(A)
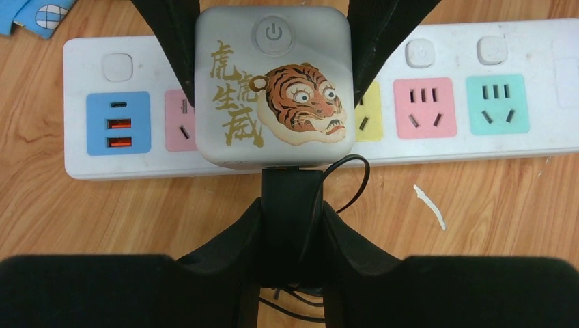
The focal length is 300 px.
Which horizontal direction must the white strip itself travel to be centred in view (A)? left
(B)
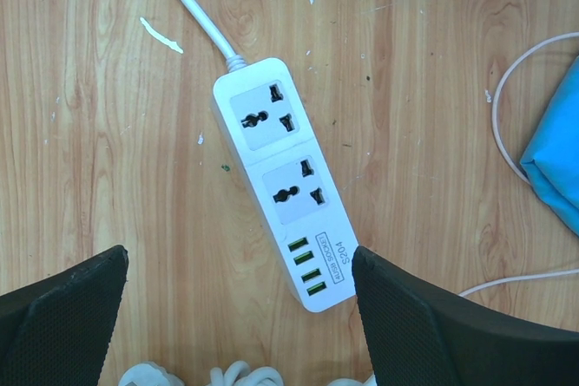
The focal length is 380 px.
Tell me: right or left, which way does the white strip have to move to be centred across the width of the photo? right
